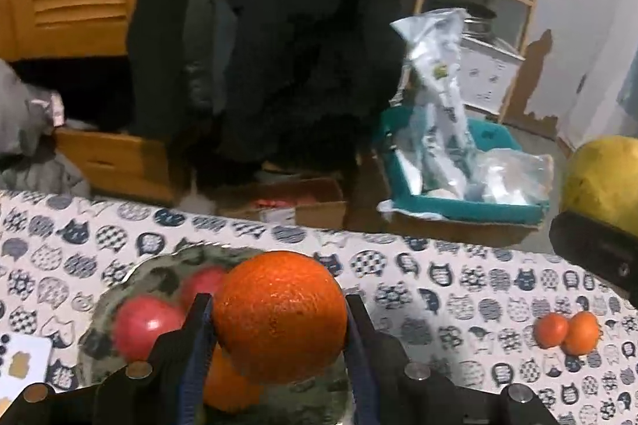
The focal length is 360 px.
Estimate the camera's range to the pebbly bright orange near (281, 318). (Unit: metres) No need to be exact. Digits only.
0.10
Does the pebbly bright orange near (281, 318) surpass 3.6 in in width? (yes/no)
no
